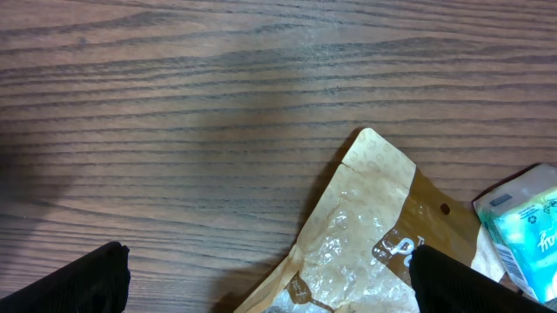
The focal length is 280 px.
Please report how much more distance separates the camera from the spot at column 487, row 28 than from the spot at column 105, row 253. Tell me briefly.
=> Around 80 millimeters deeper.
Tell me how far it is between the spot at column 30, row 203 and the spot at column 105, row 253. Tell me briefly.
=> roughly 152 millimeters
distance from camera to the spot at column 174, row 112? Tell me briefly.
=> 172 millimeters, roughly.
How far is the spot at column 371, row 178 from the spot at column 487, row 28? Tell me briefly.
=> Best guess: 111 millimeters.
